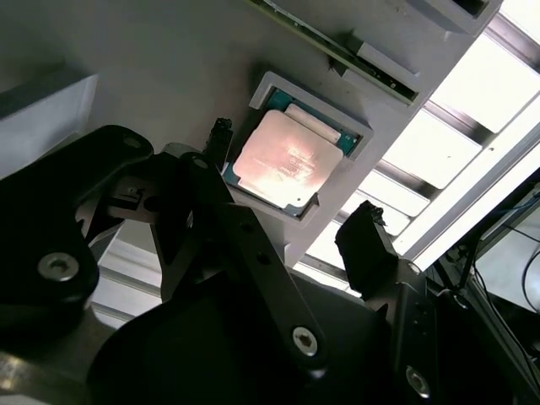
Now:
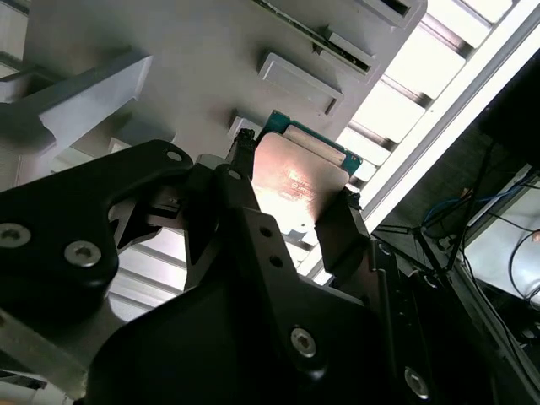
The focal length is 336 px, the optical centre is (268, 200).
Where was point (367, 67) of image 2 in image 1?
[413, 94]
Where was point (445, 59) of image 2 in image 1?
[516, 76]
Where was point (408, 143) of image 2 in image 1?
[456, 188]
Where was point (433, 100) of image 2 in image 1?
[494, 135]
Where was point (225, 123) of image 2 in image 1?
hidden
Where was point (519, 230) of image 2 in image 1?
[534, 243]
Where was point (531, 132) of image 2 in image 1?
out of view
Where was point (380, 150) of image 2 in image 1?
[416, 197]
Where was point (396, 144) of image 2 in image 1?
[439, 191]
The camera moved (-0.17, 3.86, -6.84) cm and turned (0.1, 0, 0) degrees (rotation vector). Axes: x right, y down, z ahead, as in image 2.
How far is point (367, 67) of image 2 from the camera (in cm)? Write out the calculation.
In image 1: (413, 94)
Lens distortion: small
Corrected for the turn = (413, 94) rotated by (-0.1, 0, 0) degrees = (413, 95)
Parallax in x = 413 - 367 = 46 px
Pixels from centre = 413 - 268 = 145 px
Depth = (focal length * move right - pixels from centre * move ahead) / parallax = (336 * (-0.17) - 145 * (-6.84)) / 46 = (-57.12 - (-991.8)) / 46 = 934.68 / 46 = 20.3 cm
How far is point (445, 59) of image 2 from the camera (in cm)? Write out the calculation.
In image 1: (516, 76)
Lens distortion: small
Corrected for the turn = (516, 76) rotated by (-0.1, 0, 0) degrees = (516, 77)
Parallax in x = 516 - 445 = 71 px
Pixels from centre = 516 - 268 = 248 px
Depth = (focal length * move right - pixels from centre * move ahead) / parallax = (336 * (-0.17) - 248 * (-6.84)) / 71 = (-57.12 - (-1696.32)) / 71 = 1639.2 / 71 = 23.1 cm
